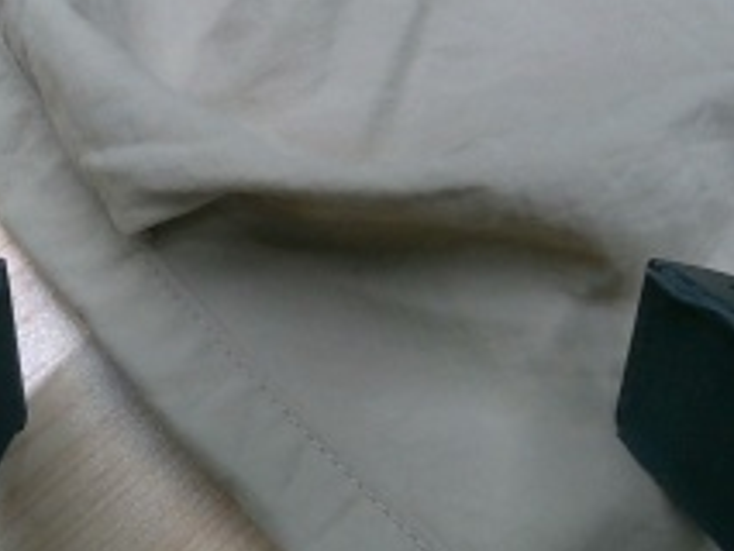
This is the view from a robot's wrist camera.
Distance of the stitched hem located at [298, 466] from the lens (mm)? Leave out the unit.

90

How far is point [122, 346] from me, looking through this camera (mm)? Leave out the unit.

94

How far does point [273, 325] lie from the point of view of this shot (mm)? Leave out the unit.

98

